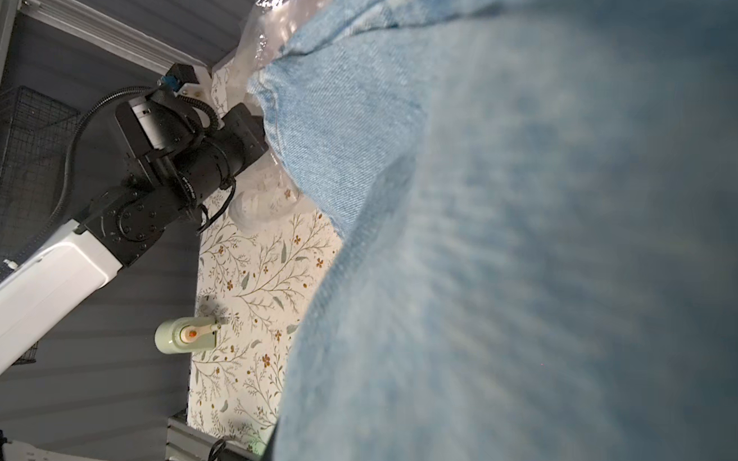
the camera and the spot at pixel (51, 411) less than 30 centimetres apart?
No
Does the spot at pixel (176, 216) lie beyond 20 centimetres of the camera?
Yes
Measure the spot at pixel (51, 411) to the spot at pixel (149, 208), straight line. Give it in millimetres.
Just about 500 millimetres.
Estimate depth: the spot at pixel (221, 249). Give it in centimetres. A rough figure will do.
It's 73 centimetres away.
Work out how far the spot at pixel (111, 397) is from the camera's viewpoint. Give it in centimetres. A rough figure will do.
I'd estimate 67 centimetres.
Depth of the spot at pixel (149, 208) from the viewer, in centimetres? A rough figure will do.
Close to 36 centimetres.
